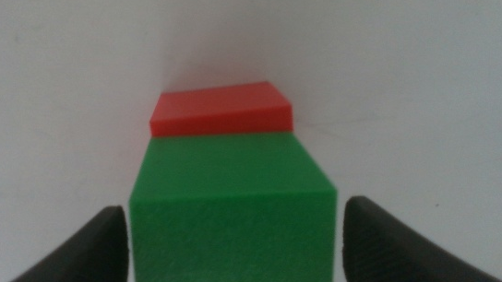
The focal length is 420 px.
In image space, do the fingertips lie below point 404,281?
No.

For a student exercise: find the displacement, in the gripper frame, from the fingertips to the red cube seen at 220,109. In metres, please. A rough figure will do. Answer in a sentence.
The three-part move needed to put the fingertips on the red cube seen at 220,109 is 0.01 meters left, 0.02 meters up and 0.05 meters forward.

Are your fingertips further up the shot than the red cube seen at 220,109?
No.

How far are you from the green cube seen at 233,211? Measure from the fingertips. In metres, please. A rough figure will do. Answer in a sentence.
Measured from the fingertips, the green cube seen at 233,211 is 0.03 meters away.

